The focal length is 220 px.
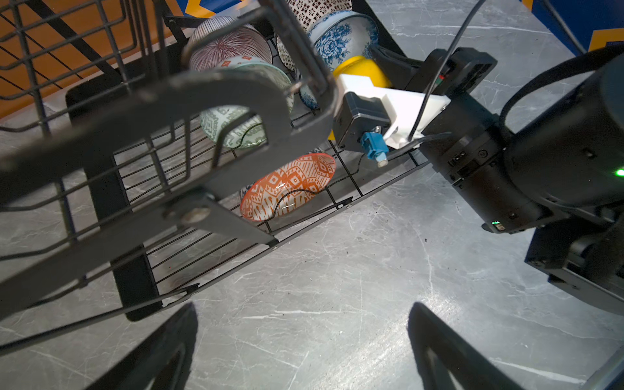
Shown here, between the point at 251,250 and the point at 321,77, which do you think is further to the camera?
the point at 251,250

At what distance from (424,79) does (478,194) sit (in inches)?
3.95

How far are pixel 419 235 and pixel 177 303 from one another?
0.33 meters

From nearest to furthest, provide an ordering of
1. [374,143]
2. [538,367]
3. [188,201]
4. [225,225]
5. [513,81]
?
[188,201] < [225,225] < [374,143] < [538,367] < [513,81]

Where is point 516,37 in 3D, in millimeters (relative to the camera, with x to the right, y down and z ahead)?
(369, -249, 380)

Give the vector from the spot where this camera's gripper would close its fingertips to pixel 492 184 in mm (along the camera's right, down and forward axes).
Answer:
(149, -56, 77)

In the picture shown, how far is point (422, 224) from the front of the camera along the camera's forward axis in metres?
0.30

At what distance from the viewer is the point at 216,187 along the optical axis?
0.218 ft

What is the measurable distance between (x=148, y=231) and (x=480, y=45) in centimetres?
52.6

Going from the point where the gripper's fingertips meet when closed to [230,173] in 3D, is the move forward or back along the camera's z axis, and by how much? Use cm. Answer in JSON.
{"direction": "back", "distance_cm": 3.0}

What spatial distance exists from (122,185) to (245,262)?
0.620 ft

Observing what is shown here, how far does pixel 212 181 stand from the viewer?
0.207 ft

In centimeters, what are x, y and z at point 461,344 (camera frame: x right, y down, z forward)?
(5.0, 4.6, 7.0)

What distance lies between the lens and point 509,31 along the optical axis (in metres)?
0.38

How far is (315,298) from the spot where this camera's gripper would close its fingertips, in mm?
205

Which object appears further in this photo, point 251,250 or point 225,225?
point 251,250

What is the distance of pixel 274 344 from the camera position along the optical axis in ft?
0.89

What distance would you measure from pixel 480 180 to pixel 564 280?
3.64 inches

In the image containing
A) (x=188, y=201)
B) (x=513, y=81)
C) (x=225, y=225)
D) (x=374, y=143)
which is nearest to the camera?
(x=188, y=201)

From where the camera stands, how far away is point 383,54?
0.716ft

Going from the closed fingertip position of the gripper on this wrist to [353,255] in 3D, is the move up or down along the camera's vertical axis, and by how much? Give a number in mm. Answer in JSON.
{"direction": "down", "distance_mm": 31}

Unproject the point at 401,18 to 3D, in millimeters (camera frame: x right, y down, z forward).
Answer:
(172, -287, 388)

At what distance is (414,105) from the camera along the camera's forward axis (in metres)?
0.17

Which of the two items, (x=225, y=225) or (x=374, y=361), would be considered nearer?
(x=225, y=225)

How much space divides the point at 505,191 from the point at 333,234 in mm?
186

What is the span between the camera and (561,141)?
0.12 m

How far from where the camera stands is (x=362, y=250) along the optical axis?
297 mm
